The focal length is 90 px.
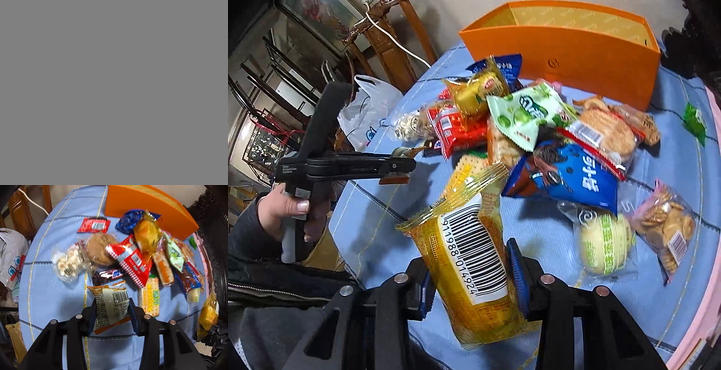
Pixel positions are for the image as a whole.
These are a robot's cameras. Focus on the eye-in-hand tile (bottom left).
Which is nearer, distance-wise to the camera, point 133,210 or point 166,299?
point 133,210

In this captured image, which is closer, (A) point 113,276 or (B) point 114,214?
(A) point 113,276

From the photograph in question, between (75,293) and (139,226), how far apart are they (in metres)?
0.185

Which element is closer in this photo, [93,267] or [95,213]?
[93,267]

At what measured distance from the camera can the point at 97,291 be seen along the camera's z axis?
113 millimetres

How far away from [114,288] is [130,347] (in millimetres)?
158

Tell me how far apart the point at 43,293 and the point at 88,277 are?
0.116 metres

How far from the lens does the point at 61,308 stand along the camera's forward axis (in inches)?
6.00

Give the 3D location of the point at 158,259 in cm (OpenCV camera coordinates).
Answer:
(9.9, -4.2, 16.6)

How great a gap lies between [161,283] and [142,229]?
5.49 inches

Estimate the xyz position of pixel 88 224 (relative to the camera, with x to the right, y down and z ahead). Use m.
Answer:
(-0.063, -0.139, 0.187)

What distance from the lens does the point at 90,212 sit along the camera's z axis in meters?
0.221

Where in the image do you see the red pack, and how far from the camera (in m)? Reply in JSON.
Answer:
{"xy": [134, 262], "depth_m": 0.144}

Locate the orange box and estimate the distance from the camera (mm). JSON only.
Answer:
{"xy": [142, 206], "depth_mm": 171}

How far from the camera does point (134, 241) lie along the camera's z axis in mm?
161

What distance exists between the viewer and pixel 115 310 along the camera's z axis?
10.1 cm

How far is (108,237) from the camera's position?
17.1cm

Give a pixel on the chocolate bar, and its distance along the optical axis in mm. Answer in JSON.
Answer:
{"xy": [109, 274], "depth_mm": 172}

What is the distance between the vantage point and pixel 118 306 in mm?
101

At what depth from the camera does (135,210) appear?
0.147m

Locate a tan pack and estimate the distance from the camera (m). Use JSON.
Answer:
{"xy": [110, 304], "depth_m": 0.102}
